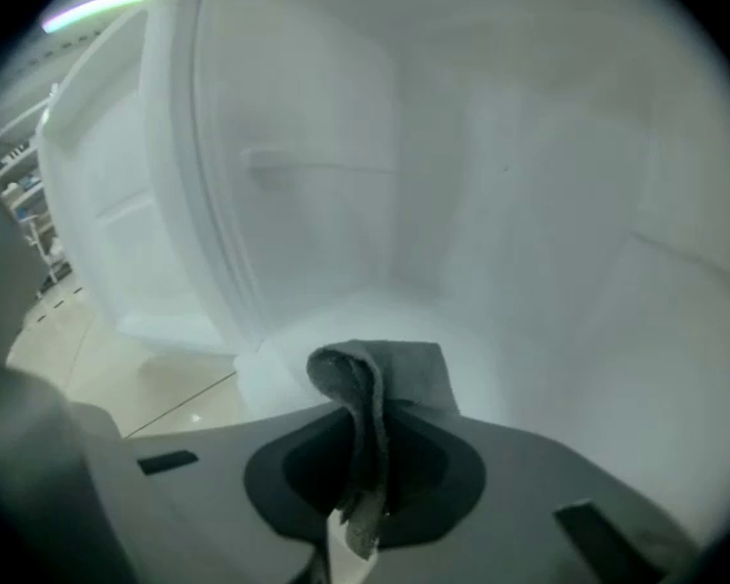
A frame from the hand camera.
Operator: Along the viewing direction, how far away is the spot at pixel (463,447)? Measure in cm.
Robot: around 5.1 centimetres
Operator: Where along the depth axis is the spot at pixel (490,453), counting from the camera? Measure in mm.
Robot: around 45 millimetres
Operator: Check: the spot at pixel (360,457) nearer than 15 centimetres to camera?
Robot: yep
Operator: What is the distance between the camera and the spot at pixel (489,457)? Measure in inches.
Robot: around 1.7 inches
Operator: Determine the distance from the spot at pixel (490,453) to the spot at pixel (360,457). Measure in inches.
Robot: around 2.7 inches
